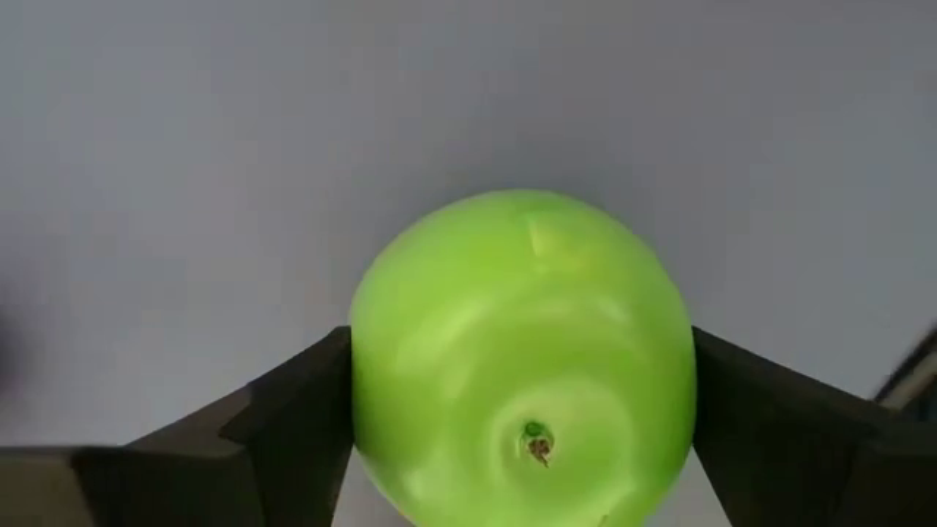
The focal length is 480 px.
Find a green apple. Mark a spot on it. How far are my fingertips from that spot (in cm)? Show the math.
Where the fingertips would meet: pixel (516, 351), depth ≈ 11.0 cm
Green apple: pixel (524, 385), depth ≈ 7.4 cm
Forward = object depth - fingertip depth = 7.4 - 11.0 = -3.6 cm
Right of the fingertips ≈ -0.2 cm
Down from the fingertips ≈ -0.1 cm
Straight-line distance = sqrt(forward^2 + right^2 + down^2) = sqrt((-3.6)^2 + (-0.2)^2 + (-0.1)^2) = 3.6 cm
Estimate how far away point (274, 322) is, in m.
0.146
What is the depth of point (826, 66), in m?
0.116
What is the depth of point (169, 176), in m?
0.134
